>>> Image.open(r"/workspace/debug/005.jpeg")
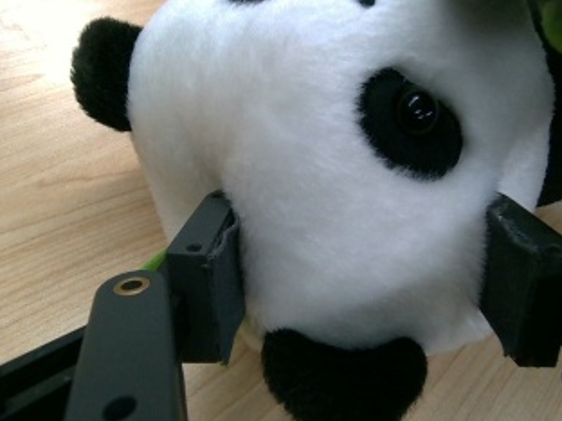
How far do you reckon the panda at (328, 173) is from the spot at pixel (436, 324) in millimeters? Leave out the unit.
49
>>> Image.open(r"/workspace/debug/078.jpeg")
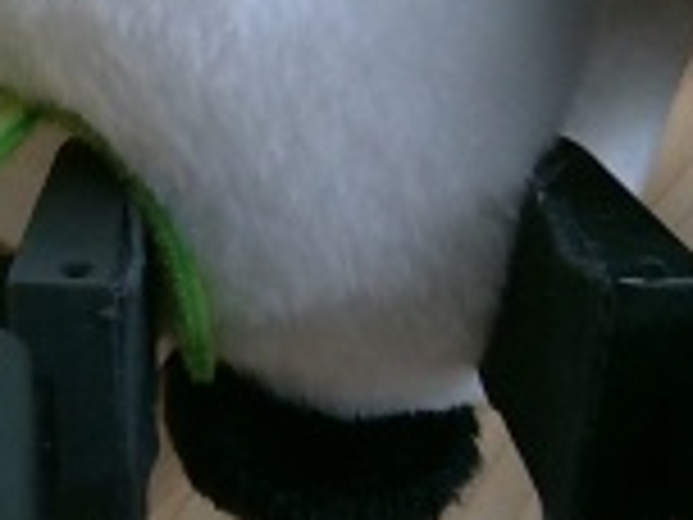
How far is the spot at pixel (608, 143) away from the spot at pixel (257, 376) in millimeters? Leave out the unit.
48
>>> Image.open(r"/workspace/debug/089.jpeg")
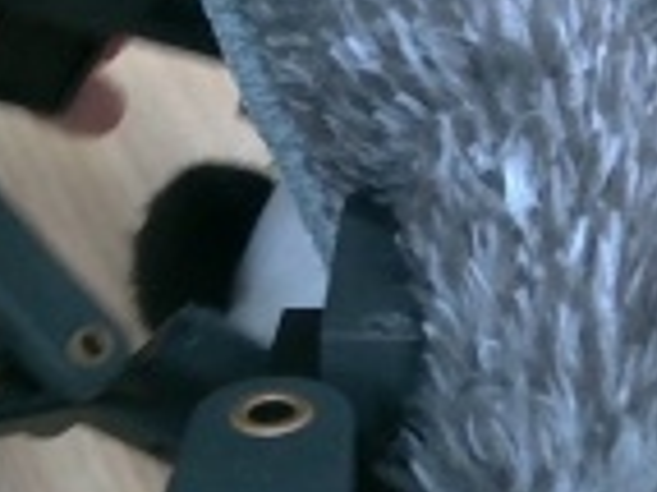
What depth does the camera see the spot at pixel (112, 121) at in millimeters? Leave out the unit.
216
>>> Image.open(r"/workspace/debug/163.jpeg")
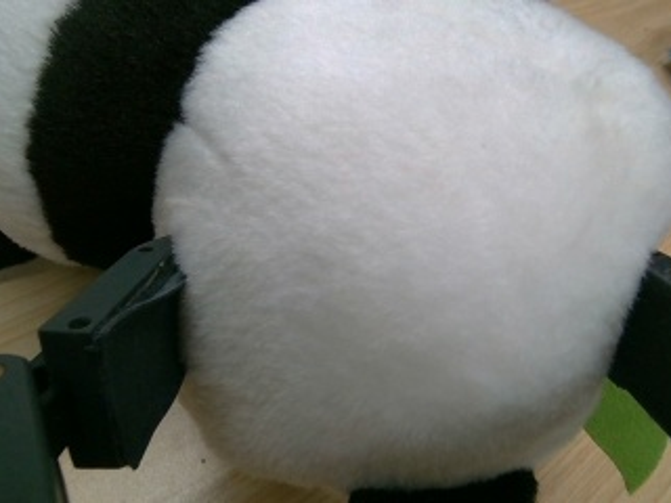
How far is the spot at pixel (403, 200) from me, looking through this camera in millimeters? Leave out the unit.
71
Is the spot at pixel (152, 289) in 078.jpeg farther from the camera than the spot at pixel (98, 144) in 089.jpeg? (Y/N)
N
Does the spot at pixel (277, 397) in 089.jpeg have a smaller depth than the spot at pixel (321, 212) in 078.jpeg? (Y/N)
Y
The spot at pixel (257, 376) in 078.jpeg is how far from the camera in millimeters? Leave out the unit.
115
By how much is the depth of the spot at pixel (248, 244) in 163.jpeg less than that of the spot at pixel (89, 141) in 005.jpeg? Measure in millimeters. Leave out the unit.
97
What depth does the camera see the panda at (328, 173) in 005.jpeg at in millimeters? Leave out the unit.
87
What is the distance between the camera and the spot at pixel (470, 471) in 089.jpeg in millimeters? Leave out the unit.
73
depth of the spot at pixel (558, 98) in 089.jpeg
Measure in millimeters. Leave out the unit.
83
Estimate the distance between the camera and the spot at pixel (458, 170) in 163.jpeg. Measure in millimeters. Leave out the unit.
72
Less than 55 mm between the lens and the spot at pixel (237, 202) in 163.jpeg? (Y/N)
N
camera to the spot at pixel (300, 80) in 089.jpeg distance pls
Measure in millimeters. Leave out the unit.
95
